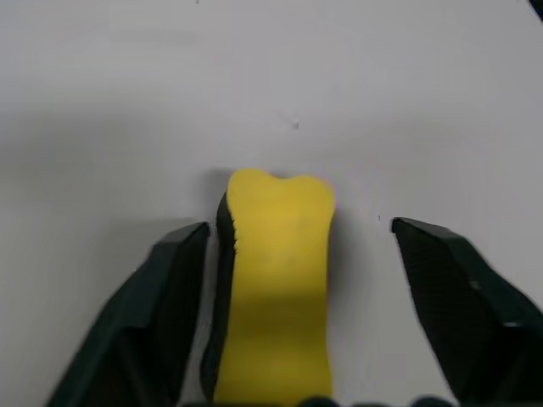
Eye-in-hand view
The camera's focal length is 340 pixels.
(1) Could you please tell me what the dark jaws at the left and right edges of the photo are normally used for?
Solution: They are normally used for gripping and holding objects.
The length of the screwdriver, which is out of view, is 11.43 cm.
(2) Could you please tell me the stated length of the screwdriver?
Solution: 11.43 cm
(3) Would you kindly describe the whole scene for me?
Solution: A yellow object with a dark side stands out against a plain, pale grey surface. Two dark gripper fingers reach in from the lower left and lower right, one on either side of it. The surface is mostly bare, with a few tiny specks or marks.
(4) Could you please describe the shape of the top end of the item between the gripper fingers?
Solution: Two rounded lobes with a slight dip between
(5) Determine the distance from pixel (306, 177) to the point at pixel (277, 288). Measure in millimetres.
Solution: 38 millimeters
